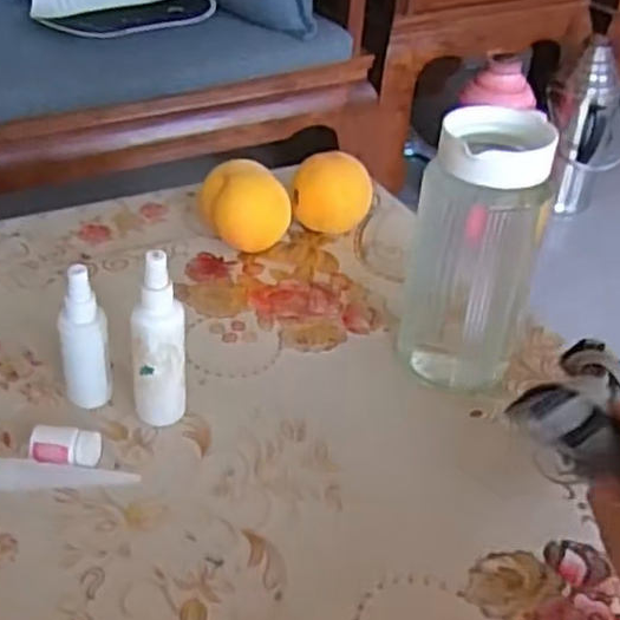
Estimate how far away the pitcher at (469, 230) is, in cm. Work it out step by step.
Opposite edges: (501, 106), (453, 388)
Real span ≈ 21.0 cm
Apparent span = √((501 − 453)² + (388 − 106)²) = 286 px
Focal length ≈ 820 px
Distance from the camera = focal length × real span ÷ apparent span = 820 × 21.0 ÷ 286 = 60.2 cm
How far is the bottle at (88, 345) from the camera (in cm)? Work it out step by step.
Opposite edges: (76, 263), (91, 410)
Real span ≈ 10.7 cm
Apparent span = √((91 − 76)² + (410 − 263)²) = 148 px
Distance from the camera = focal length × real span ÷ apparent span = 820 × 10.7 ÷ 148 = 59.3 cm
